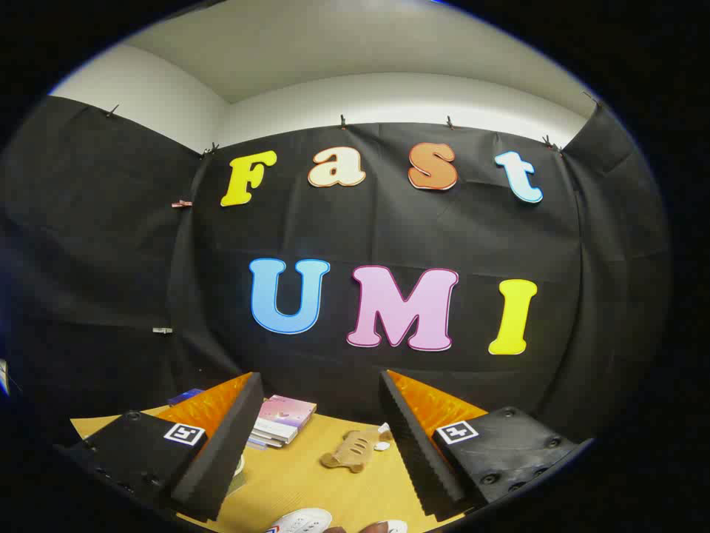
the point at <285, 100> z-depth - 117.4 centimetres
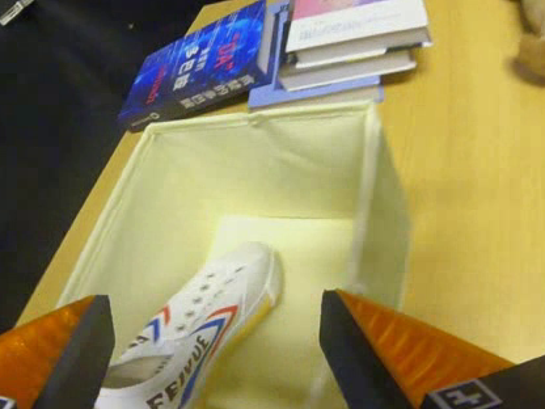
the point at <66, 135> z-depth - 93.2 centimetres
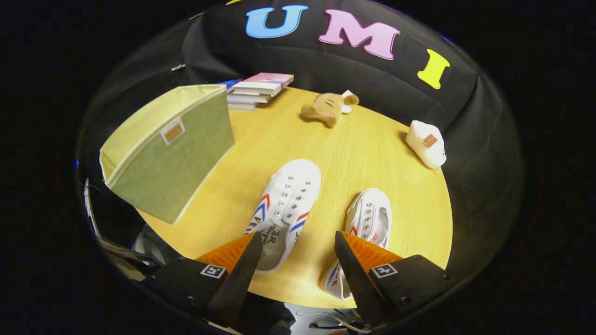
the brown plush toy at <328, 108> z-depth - 42.3 centimetres
